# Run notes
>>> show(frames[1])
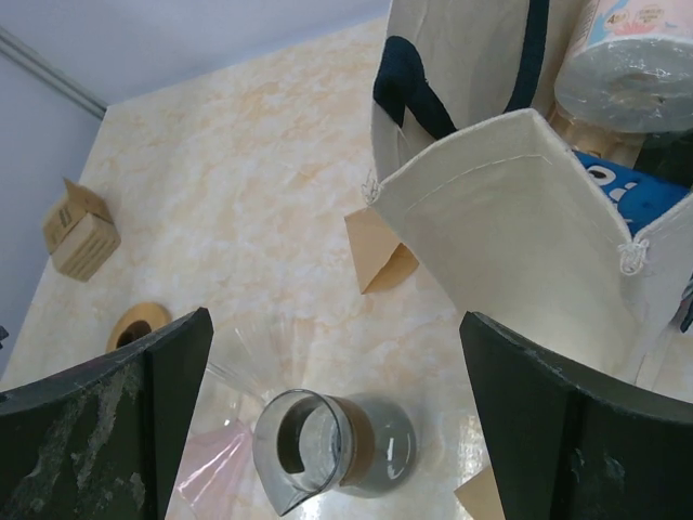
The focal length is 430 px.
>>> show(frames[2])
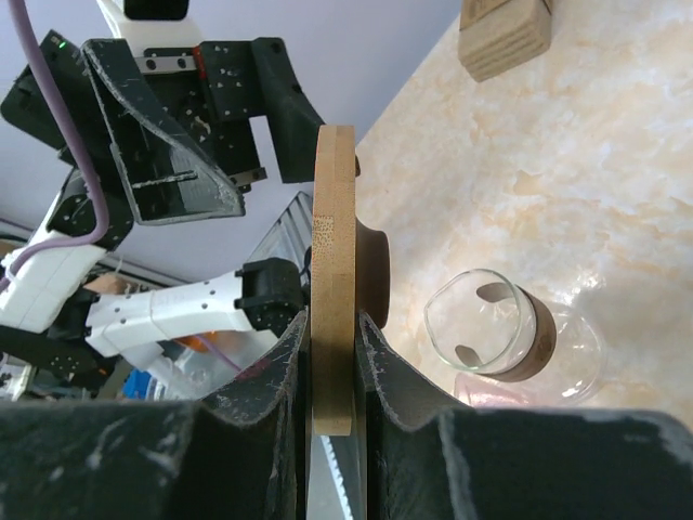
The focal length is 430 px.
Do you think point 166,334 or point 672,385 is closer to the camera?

point 672,385

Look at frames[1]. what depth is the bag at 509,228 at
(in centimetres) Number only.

23.0

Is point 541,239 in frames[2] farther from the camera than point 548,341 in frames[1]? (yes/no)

Yes.

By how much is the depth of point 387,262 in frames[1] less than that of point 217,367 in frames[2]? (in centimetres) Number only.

37.8

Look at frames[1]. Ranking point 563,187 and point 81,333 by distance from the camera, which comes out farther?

point 81,333

